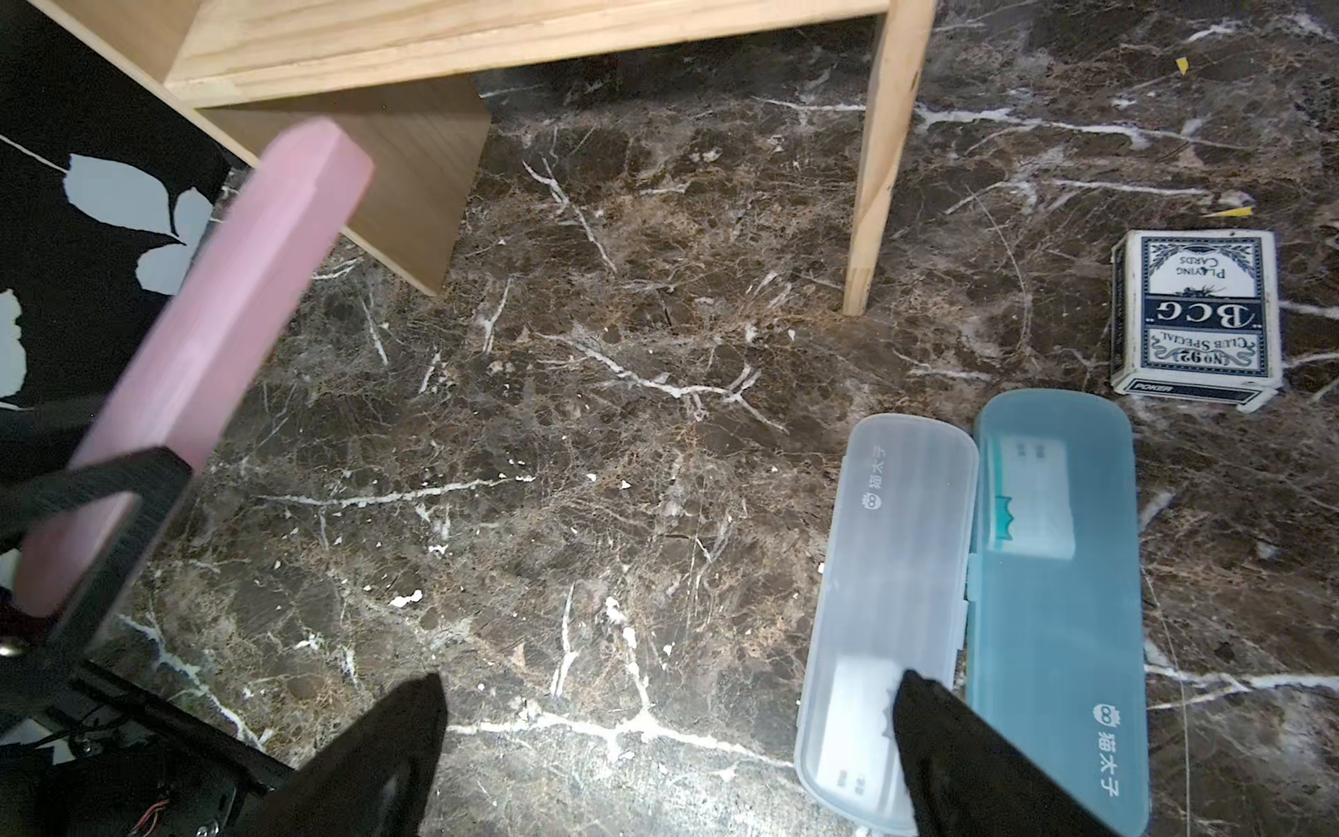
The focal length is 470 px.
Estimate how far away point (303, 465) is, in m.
0.45
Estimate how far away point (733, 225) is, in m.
0.39
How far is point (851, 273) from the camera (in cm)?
29.6
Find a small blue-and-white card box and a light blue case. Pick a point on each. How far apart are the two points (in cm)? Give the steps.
Small blue-and-white card box: pixel (1197, 344), depth ~ 26.5 cm
Light blue case: pixel (1053, 568), depth ~ 26.0 cm
Offset in the image plane ~ 14.5 cm
Depth offset = 26.5 - 26.0 = 0.5 cm
Total distance = sqrt(offset in the image plane**2 + depth offset**2) = sqrt(14.5**2 + 0.5**2) = 14.5 cm
